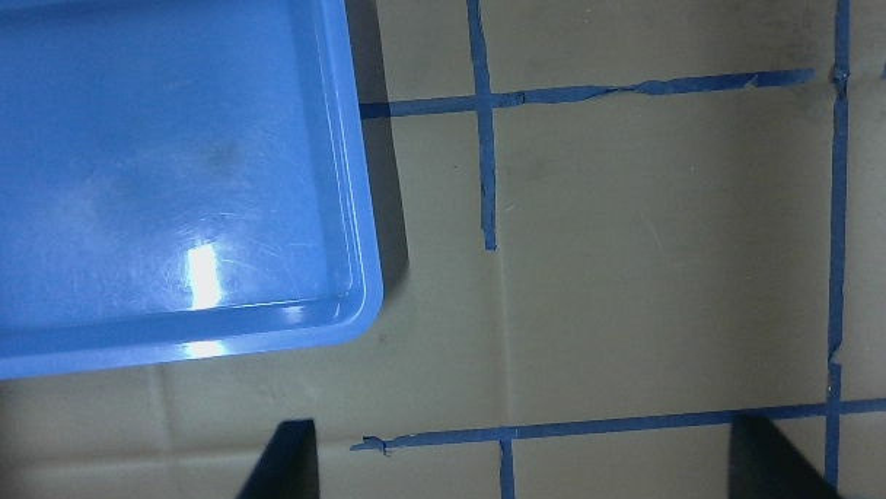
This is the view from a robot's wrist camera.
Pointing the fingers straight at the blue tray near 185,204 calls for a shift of 207 mm left and 11 mm up.
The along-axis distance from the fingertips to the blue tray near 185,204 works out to 307 mm.
